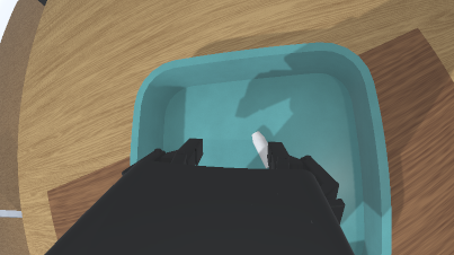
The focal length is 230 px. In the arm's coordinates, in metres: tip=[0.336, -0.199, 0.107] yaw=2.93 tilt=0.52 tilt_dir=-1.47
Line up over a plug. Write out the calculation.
Plug: at (260, 147)
Where the gripper would land: (245, 153)
Gap right in the image: about 0.015 m
Gap up in the image: about 0.004 m
Image right, in the arm's axes = (cos(yaw), sin(yaw)) = (cos(2.93), sin(2.93)) = (-0.978, 0.210)
Image up, in the arm's axes = (-sin(yaw), cos(yaw)) = (-0.210, -0.978)
Move = gap right * image right + gap up * image up = 0.015 * (-0.978, 0.210) + 0.004 * (-0.210, -0.978) = (-0.016, -0.001) m
New position = tip + move = (0.336, -0.199) + (-0.016, -0.001) = (0.320, -0.200) m
Distance to move = sqrt((-0.016)^2 + (-0.001)^2) = 0.016 m
Lined up already (within 0.02 m)? 0.016 < 0.02, so yes
